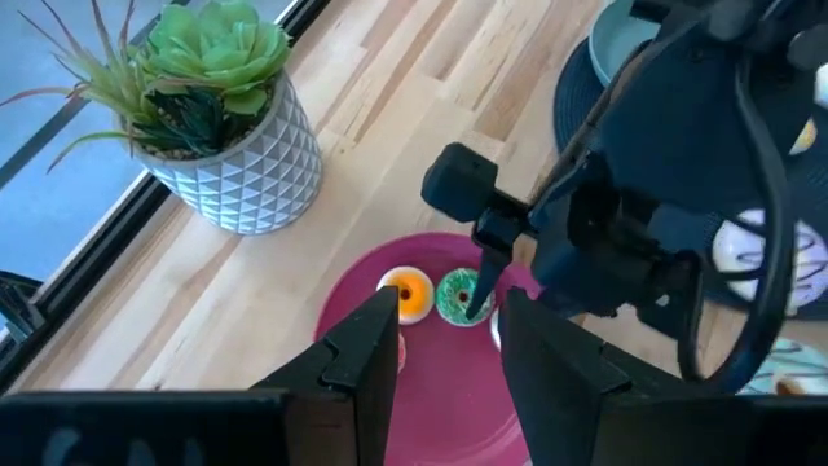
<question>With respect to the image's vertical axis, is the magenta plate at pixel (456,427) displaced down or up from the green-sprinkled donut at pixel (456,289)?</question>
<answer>down</answer>
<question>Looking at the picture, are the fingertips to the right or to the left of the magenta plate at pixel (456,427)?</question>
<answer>left</answer>
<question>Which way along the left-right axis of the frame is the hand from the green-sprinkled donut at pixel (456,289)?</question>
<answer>left</answer>
